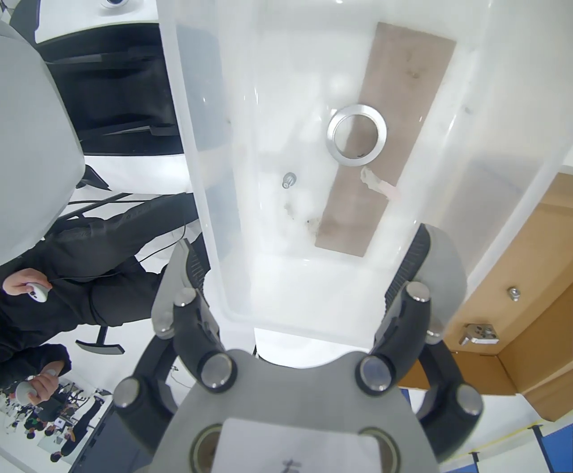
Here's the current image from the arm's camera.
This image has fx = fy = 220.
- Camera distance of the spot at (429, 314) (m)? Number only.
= 0.075
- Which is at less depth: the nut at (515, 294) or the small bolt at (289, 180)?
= small bolt
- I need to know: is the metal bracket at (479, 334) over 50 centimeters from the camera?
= no
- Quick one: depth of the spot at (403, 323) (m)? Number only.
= 0.072
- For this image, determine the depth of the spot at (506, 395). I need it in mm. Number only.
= 294
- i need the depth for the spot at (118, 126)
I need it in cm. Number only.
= 55.2
